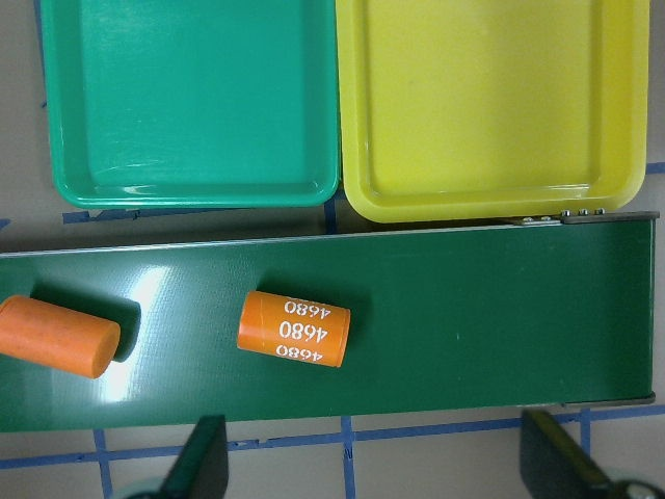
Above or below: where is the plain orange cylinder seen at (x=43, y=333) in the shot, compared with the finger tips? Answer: Above
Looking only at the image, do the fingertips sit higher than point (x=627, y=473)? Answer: Yes
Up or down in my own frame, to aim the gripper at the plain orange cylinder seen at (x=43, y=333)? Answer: Down
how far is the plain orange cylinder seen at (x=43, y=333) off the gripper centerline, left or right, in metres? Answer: Left: 0.239 m
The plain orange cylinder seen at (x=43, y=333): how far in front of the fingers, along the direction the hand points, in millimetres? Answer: 212 mm
